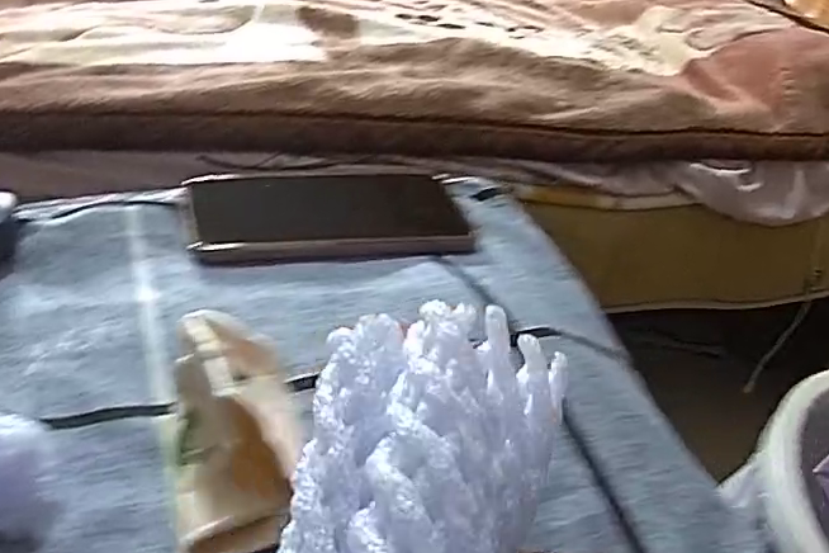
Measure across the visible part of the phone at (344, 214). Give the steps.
Real span ≈ 15.5 cm
Edge pixels: (191, 222), (461, 208)
Apparent span = √((461 − 191)² + (222 − 208)²) = 270 px
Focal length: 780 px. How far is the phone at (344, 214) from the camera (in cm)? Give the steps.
Depth = focal length × real span / apparent span = 780 × 15.5 / 270 = 44.8 cm
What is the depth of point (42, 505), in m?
0.254
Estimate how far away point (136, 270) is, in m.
0.373
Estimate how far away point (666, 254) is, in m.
0.879
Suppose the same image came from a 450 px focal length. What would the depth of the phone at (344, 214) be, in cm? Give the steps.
Depth = focal length × real span / apparent span = 450 × 15.5 / 270 = 25.8 cm
